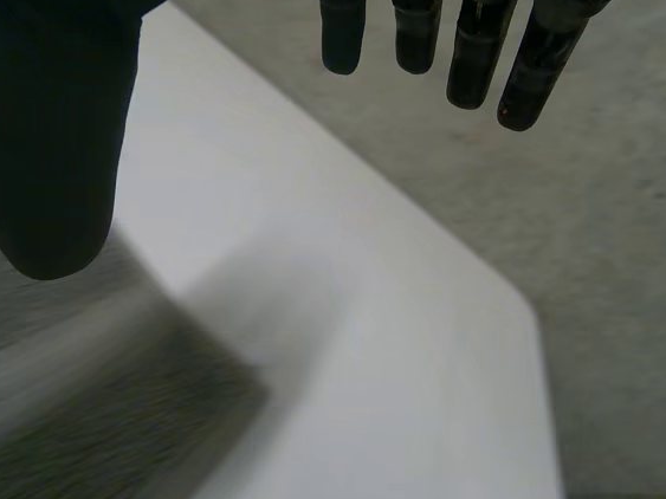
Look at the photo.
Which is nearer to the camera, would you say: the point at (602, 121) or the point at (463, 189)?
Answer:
the point at (602, 121)
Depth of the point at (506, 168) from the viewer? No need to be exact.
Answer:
24 inches
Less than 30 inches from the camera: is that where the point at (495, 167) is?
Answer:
yep
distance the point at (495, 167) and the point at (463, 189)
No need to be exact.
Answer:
2 inches
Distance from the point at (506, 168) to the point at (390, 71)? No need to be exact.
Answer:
8 inches
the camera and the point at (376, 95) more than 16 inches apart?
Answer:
yep
